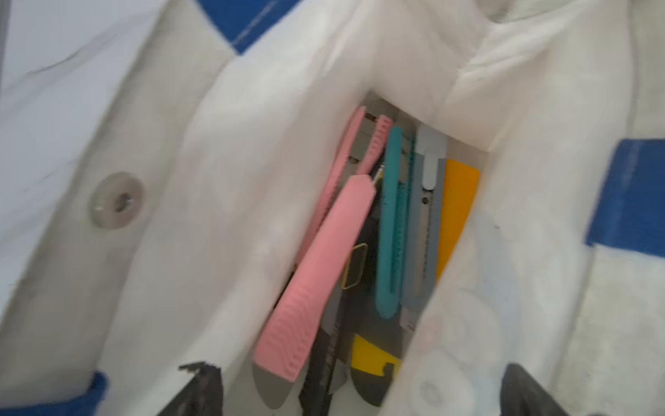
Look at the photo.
Camera-to-pink art knife at (x=326, y=267) range? [cm] A rough figure will do.
28 cm
What's the z-distance of pixel (x=450, y=380) from the camera? [cm] A rough figure will do.
14 cm
What distance separates pixel (x=436, y=217) from the camera? [cm] A rough figure will do.
30 cm
Tell which is farther away: pixel (x=33, y=336) or pixel (x=392, y=263).
Pixel (x=392, y=263)
quick check: pixel (x=114, y=284) or pixel (x=268, y=386) closer to cam?
Pixel (x=114, y=284)
How far apart are the pink art knife at (x=326, y=267) and pixel (x=436, y=217) in real space, point to point? [cm] A rough figure will do.
10 cm
How far is pixel (x=460, y=211) from me, looking through this camera? [cm] A rough figure will do.
30 cm
